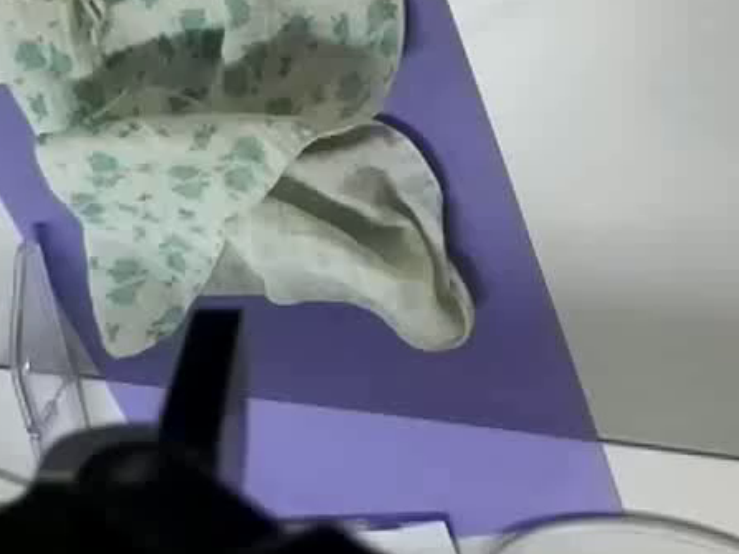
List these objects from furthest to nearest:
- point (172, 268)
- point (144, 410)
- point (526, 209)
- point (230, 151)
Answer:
point (144, 410) → point (172, 268) → point (526, 209) → point (230, 151)

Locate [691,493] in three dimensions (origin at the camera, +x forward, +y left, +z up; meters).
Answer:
(0.642, -0.168, -0.113)

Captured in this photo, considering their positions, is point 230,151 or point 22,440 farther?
point 22,440

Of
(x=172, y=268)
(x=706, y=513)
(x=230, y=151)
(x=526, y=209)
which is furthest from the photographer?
(x=706, y=513)

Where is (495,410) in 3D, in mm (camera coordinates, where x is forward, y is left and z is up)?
(638, -65, -70)

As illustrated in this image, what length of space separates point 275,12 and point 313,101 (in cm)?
4.3

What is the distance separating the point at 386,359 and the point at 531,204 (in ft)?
0.403

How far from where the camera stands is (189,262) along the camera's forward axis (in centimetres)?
59.7

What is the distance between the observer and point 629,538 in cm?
66.7

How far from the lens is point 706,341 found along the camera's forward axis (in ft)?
1.932

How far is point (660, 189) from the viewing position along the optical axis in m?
0.548

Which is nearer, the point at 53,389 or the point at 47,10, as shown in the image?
the point at 47,10

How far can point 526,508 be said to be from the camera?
67.1cm

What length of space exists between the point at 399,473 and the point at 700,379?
0.174 meters

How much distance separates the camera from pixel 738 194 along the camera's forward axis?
54.1cm

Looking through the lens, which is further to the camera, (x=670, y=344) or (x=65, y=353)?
(x=65, y=353)

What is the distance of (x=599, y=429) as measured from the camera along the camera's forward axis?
631 mm

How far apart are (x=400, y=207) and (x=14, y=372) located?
250 millimetres

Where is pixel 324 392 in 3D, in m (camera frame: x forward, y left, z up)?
(0.654, 0.024, -0.062)

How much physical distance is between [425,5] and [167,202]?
0.145 metres

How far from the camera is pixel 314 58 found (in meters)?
0.534

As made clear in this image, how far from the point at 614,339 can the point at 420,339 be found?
0.316ft

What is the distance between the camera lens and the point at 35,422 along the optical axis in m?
0.689
